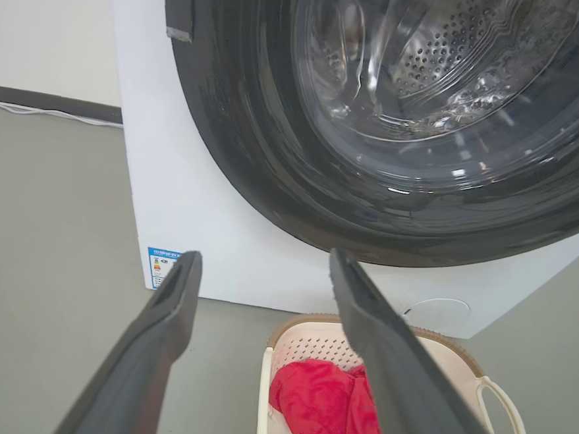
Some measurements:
The surface at (391, 133) to the surface at (569, 148), how far?
=> It comes to 17.3cm.
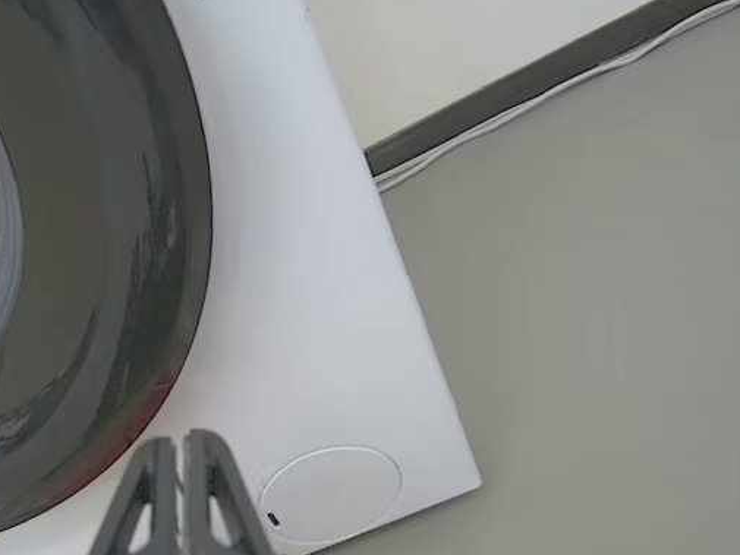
The surface at (115, 224) to the surface at (298, 539), how far?
=> It comes to 32.1cm.
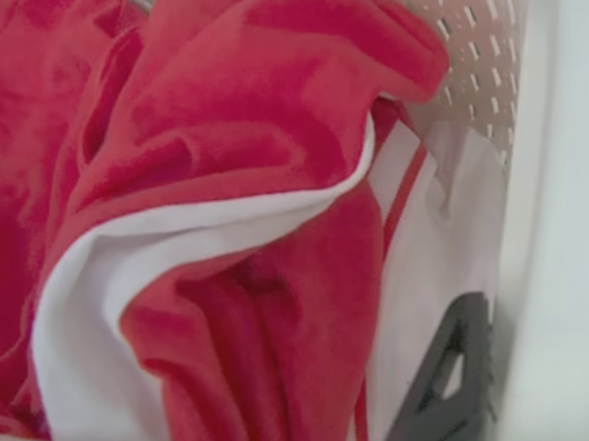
The surface at (302, 328) to the surface at (233, 94), how far?
=> It comes to 5.2cm.
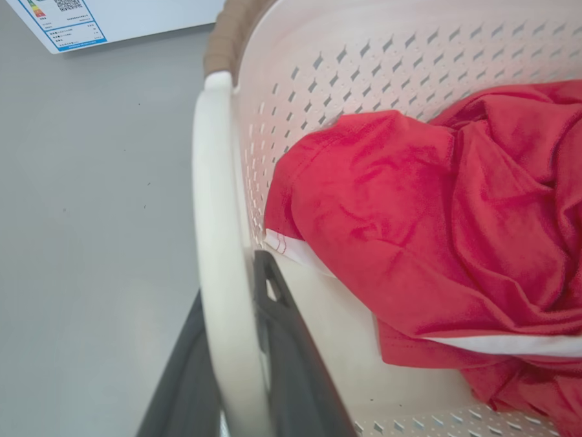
The surface at (448, 346) to the surface at (94, 320), how far?
=> It comes to 23.6cm.
